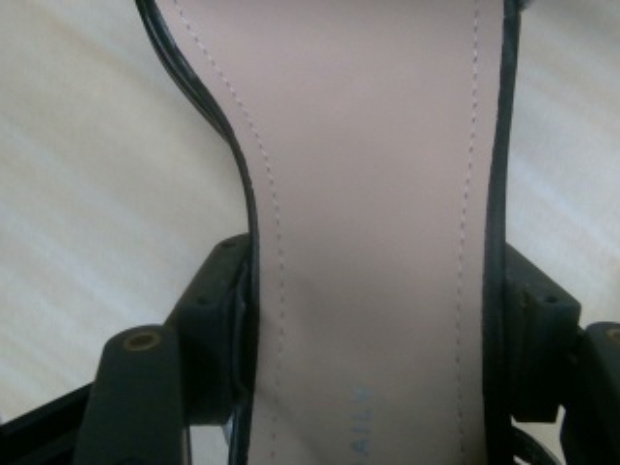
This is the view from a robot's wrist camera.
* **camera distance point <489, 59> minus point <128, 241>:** -9.6 cm
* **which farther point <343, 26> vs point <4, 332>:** point <4, 332>
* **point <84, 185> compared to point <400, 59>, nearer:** point <400, 59>
